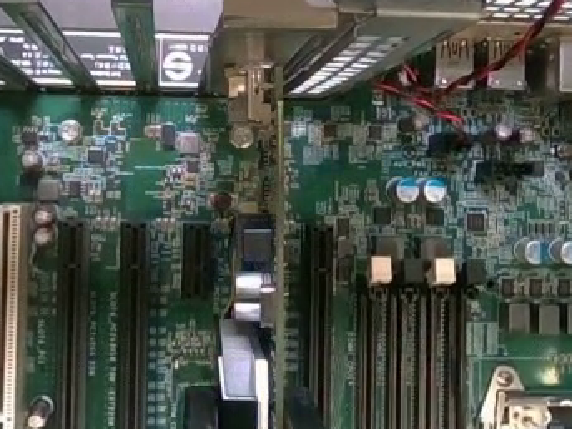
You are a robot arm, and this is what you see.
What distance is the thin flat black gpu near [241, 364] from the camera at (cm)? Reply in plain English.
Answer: The range from the camera to the thin flat black gpu near [241, 364] is 14.4 cm.
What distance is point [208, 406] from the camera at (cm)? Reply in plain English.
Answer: The range from the camera to point [208, 406] is 13.5 cm.
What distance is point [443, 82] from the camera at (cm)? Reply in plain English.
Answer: The range from the camera to point [443, 82] is 22.2 cm.
